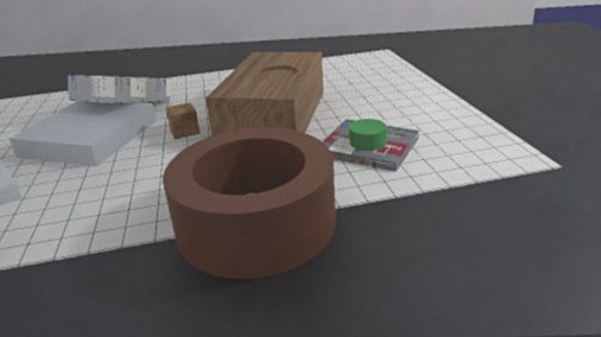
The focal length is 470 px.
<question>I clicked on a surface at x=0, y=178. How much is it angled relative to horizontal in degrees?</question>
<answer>0</answer>
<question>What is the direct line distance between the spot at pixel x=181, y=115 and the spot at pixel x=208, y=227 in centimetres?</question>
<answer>20.9</answer>
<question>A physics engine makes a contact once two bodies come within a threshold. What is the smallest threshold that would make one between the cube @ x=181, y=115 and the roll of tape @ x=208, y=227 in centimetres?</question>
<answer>11.1</answer>
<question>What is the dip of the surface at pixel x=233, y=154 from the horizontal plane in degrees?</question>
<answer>90</answer>
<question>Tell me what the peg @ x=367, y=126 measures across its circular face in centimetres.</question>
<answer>3.2</answer>
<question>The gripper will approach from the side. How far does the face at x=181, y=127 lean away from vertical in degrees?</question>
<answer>0</answer>
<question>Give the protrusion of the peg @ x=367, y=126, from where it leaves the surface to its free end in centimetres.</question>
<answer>1.6</answer>
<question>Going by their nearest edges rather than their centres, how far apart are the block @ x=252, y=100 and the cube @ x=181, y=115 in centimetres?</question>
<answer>2.3</answer>
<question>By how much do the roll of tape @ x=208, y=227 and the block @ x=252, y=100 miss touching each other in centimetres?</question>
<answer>5.4</answer>
